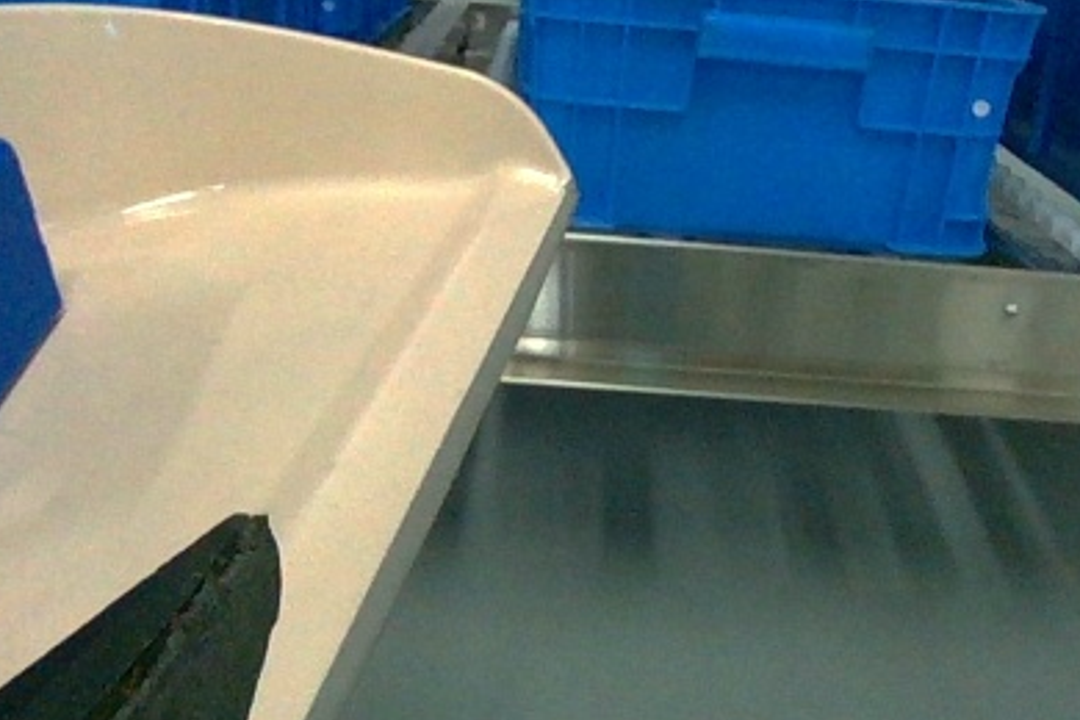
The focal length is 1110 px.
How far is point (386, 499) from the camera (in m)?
0.22
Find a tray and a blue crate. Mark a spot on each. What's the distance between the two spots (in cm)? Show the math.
Tray: pixel (297, 231), depth: about 31.5 cm
Blue crate: pixel (740, 81), depth: about 63.8 cm
Offset across the image: about 20.2 cm
Depth offset = 63.8 - 31.5 = 32.3 cm
Straight-line distance = sqrt(offset across the image^2 + depth offset^2) = sqrt(20.2^2 + 32.3^2) = 38.1 cm
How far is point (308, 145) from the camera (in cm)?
32.5
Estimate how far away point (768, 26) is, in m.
0.60
